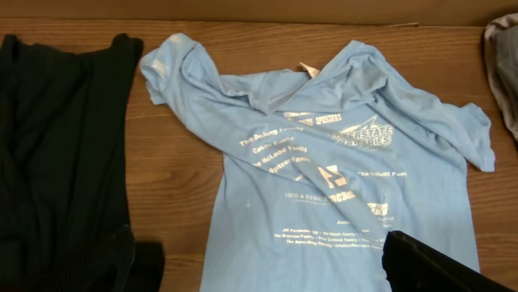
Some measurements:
Counting only the direction the gripper points, the long black garment located at (65, 89) is ahead of the jaw tips by 12.4 in.
The fabric located at (346, 146) lies roughly 14.7 in from the fingertips.
To line the gripper up with the long black garment located at (65, 89), it needs to move 11.4 in to the left.
